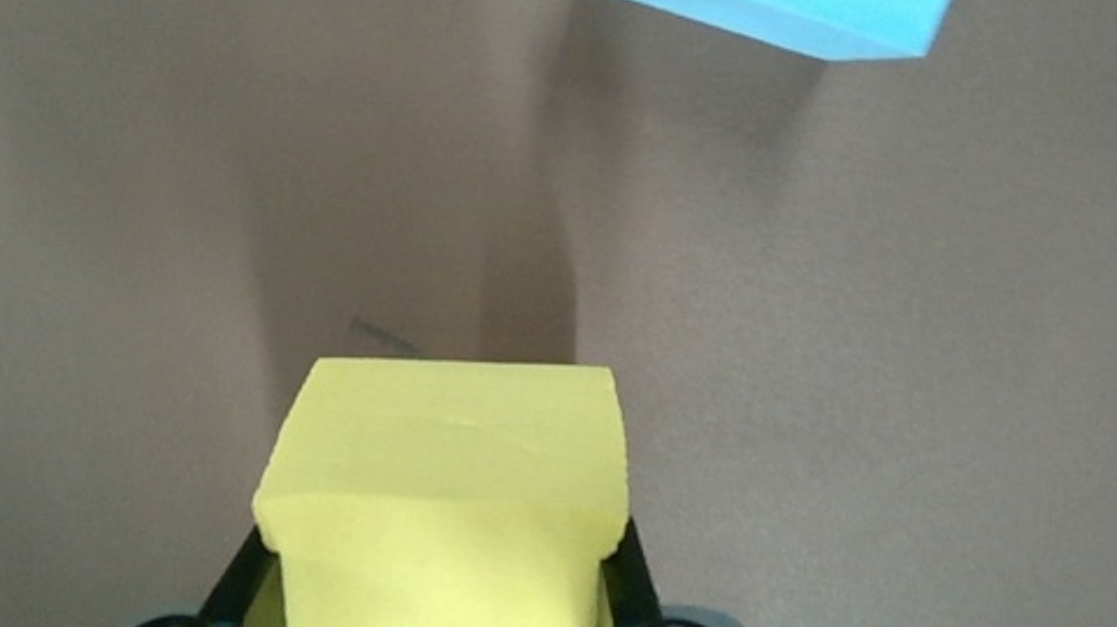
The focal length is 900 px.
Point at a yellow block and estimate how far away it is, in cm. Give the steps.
Pixel: (440, 505)
Opposite edges: (284, 580), (597, 580)
Apparent span = 597 - 284 = 313 px
True span ≈ 4.9 cm
Depth = focal length · true span / apparent span = 900 · 4.9 / 313 = 14.1 cm
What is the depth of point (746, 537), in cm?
22.3
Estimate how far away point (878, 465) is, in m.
0.217
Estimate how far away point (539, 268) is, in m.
0.214
